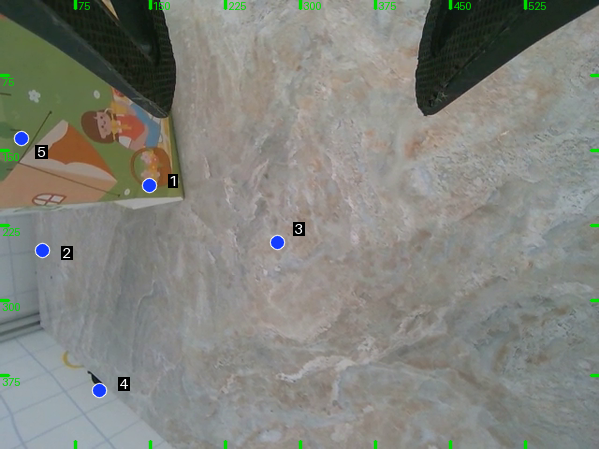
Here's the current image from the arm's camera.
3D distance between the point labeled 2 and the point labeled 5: 49cm
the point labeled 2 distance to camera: 67cm
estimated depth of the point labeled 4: 62cm
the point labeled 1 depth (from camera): 36cm
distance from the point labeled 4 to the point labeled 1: 45cm
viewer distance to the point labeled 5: 27cm
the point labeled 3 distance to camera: 33cm
